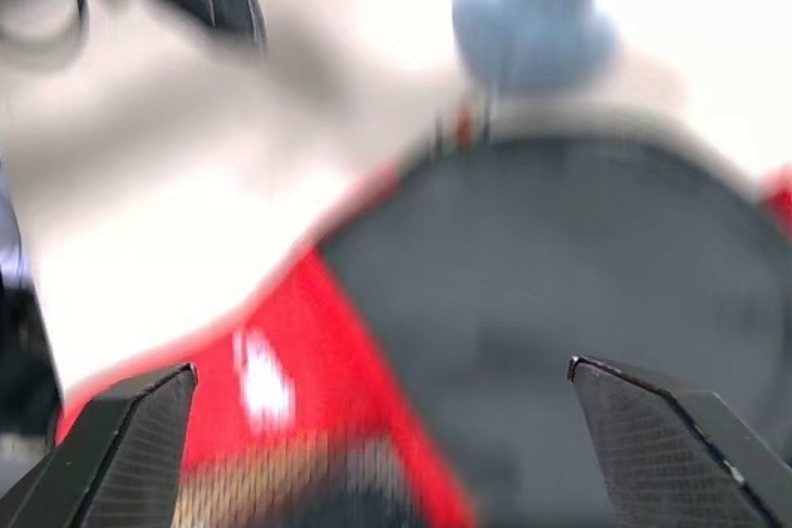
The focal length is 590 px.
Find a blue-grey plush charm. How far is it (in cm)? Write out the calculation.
Pixel: (508, 46)
Edge pixels: (454, 34), (614, 34)
Size in pixels = 614 - 454 = 160 px
Physical size ≈ 7.1 cm
Depth = focal length × physical size / size in pixels = 590 × 7.1 / 160 = 26.2 cm
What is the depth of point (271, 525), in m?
0.179
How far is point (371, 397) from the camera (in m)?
0.195
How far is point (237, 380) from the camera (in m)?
0.207
